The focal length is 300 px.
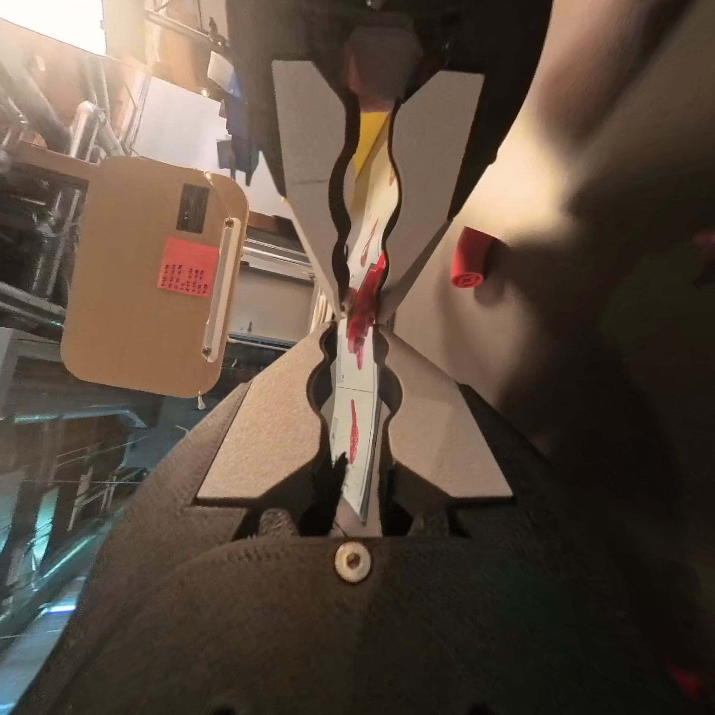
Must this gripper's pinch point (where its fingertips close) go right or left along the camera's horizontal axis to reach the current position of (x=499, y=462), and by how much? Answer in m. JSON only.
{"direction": "right", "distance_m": 0.034}

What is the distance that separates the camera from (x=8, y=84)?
2.081 metres

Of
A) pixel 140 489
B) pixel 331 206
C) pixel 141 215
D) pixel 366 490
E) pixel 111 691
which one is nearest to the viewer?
pixel 111 691

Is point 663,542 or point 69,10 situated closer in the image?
point 663,542

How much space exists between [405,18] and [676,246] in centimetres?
9.8

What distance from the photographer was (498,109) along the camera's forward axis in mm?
93

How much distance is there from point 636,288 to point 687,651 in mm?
89

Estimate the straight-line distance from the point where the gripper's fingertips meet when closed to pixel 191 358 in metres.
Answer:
0.394

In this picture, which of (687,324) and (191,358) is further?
(191,358)

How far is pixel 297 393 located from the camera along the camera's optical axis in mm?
91

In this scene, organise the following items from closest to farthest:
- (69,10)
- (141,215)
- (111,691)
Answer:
(111,691)
(141,215)
(69,10)

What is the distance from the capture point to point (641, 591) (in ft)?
0.249

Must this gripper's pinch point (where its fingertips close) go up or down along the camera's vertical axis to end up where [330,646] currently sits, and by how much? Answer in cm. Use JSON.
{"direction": "down", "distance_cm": 5.5}

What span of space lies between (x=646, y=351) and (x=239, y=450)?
0.369ft

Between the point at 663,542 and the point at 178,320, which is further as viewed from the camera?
the point at 178,320

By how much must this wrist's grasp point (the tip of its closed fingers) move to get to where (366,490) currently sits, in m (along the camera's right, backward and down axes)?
(0.007, -0.081, 0.119)

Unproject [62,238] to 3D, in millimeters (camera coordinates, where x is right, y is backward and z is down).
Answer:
(-2771, -2817, -1114)

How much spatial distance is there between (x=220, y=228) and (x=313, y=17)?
424 millimetres

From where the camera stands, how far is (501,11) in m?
0.080

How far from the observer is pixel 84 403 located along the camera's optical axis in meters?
3.912

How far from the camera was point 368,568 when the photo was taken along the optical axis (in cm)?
5.1

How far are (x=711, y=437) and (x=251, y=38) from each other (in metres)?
0.165

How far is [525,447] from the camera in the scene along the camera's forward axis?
7.5 centimetres

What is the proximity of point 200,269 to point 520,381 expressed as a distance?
0.472m

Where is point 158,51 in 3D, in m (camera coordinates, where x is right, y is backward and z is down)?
(-3.016, -4.554, -4.650)

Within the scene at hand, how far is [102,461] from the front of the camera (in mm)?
4622

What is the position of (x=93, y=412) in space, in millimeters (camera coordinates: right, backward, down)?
(-3632, -4123, 755)
